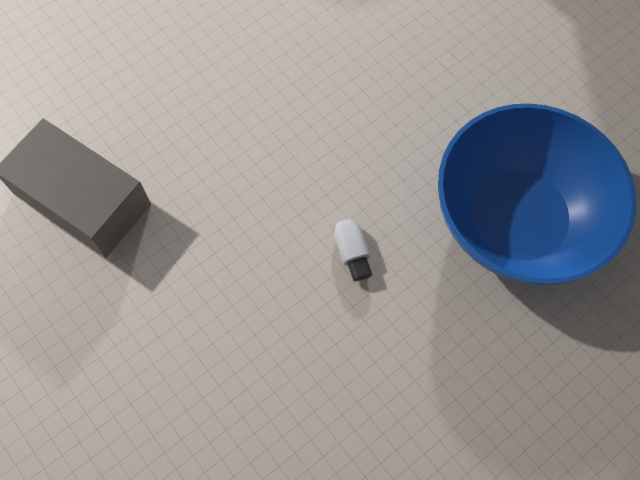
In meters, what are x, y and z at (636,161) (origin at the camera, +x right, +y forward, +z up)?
(0.213, 0.488, 0.053)

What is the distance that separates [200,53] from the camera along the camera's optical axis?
514mm

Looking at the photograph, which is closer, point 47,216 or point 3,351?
point 3,351

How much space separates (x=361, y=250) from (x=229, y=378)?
111 mm

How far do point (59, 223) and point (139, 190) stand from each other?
57 millimetres

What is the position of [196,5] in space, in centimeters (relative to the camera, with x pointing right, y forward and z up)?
(-9.0, 52.9, 17.1)

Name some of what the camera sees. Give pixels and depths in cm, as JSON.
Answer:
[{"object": "block", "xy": [74, 187], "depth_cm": 43.7}]

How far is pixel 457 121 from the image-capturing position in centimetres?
49.7

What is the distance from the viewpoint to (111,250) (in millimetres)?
457

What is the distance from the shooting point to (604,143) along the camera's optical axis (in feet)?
1.467

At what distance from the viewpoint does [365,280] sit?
1.490ft

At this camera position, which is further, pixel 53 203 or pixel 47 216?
pixel 47 216

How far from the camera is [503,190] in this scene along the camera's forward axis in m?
0.474

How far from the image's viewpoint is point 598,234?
448 mm

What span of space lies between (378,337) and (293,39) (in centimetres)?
22.5

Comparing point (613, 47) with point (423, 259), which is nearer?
point (423, 259)

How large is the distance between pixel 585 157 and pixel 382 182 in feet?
0.426

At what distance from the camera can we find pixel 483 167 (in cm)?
47.4
